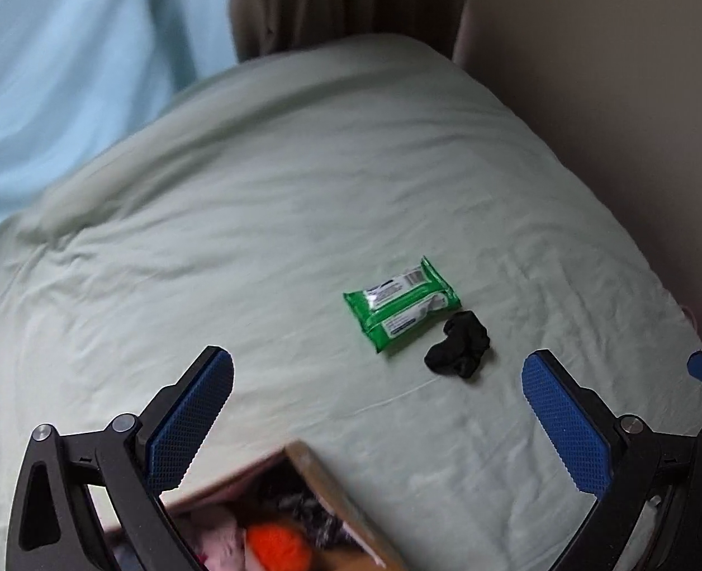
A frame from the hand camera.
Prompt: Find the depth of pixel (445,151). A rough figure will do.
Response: Estimated at 0.46 m.

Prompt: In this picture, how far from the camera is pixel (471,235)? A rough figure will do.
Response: 0.41 m.

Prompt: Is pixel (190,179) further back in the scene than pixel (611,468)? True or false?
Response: true

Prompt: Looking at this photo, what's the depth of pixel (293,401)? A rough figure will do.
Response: About 0.34 m.

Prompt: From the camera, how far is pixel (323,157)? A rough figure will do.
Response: Its depth is about 0.45 m.

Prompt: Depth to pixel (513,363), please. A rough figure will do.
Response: It's about 0.35 m away.

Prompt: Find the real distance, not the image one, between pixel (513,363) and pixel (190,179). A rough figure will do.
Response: About 0.48 m.

